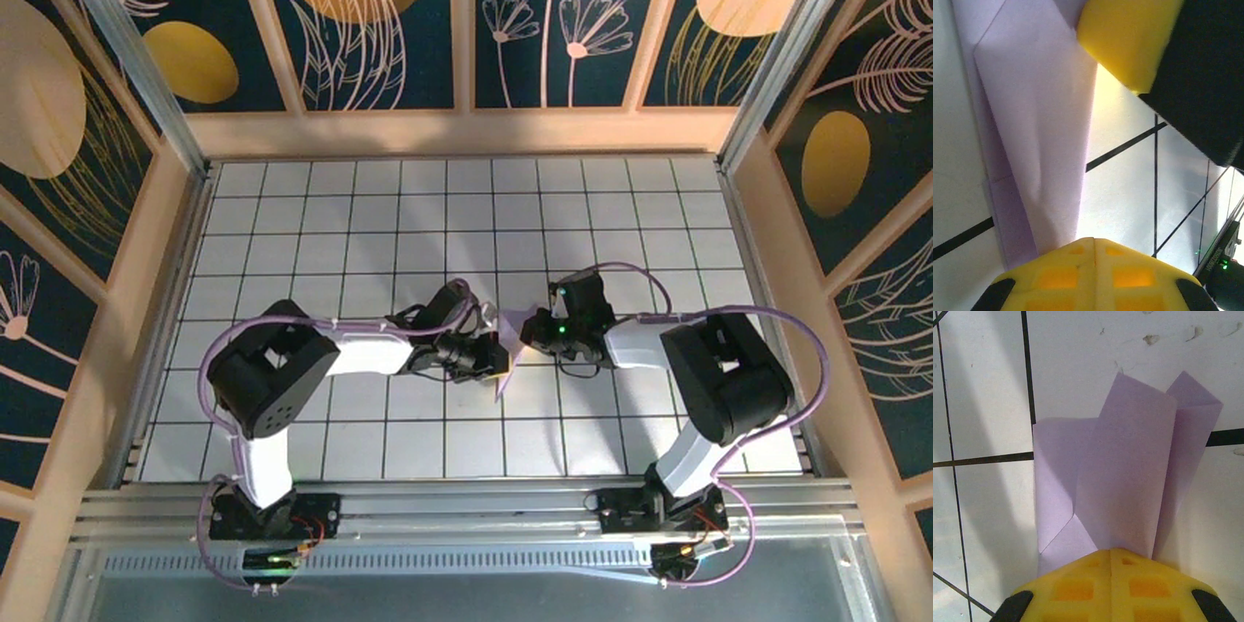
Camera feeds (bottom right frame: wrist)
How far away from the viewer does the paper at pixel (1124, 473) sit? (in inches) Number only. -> 3.3
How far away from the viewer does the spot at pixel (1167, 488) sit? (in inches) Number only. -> 3.0
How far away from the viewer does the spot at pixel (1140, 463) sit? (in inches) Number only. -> 3.1
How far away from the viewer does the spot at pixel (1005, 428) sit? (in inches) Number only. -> 5.4
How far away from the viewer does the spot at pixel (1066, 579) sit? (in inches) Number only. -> 2.8
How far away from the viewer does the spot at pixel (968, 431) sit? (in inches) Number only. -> 6.6
